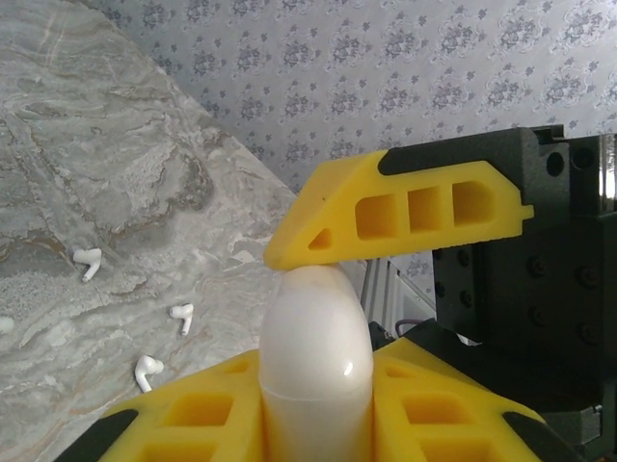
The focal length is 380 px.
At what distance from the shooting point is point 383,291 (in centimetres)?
70.1

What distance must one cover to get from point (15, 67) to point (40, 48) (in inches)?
2.53

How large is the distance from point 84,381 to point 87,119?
31.6 cm

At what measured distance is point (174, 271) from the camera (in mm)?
409

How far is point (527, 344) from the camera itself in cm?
10.5

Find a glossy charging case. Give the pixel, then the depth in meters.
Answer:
[318,361], 0.065 meters

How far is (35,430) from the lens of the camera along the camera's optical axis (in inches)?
9.88

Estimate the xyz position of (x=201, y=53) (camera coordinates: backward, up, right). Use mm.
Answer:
(-696, 329, -194)

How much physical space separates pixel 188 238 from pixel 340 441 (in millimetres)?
414

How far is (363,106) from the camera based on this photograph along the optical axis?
67.3 cm

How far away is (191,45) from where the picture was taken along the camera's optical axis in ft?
2.28

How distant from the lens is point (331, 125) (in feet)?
2.31

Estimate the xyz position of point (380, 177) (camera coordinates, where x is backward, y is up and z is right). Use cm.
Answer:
(-8.3, 1.2, 1.6)

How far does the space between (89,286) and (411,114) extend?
0.56 meters

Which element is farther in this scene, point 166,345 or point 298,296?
point 166,345

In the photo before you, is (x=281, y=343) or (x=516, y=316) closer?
(x=281, y=343)

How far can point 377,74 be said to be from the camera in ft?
2.11

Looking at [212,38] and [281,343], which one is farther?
[212,38]
